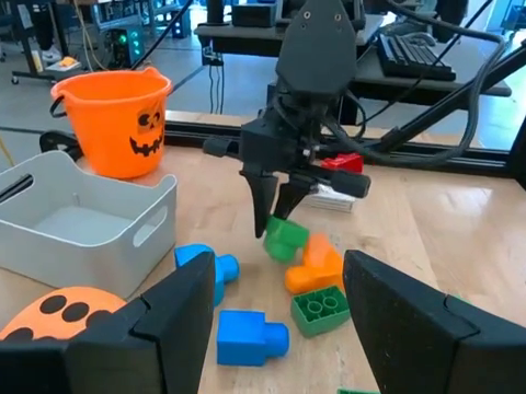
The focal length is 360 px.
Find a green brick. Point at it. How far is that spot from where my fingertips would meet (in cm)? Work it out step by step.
Where the fingertips would meet: at (276, 262), depth ~ 11.0 cm
Green brick: at (320, 311), depth ~ 31.5 cm
Forward = object depth - fingertip depth = 31.5 - 11.0 = 20.5 cm
Right of the fingertips ~ 5.8 cm
Down from the fingertips ~ 7.9 cm
Distance = sqrt(forward**2 + right**2 + down**2) = sqrt(20.5**2 + 5.8**2 + 7.9**2) = 22.7 cm
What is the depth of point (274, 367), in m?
0.290
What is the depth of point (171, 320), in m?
0.065
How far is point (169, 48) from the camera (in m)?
4.894
